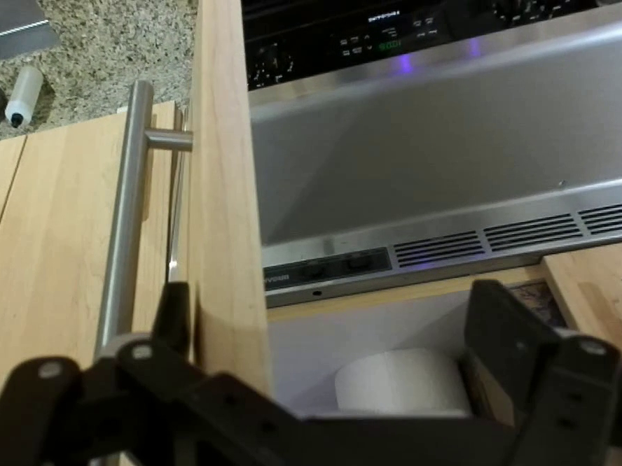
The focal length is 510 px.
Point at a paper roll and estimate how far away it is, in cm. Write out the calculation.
Location: (402, 380)
Edge pixels: (335, 383), (462, 383)
Span in pixels = 462 - 335 = 127 px
Physical span ≈ 14.9 cm
Depth = focal length * physical span / span in pixels = 510 * 14.9 / 127 = 59.8 cm
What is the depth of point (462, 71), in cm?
46.0
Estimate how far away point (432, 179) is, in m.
0.515
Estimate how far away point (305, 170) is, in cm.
51.6
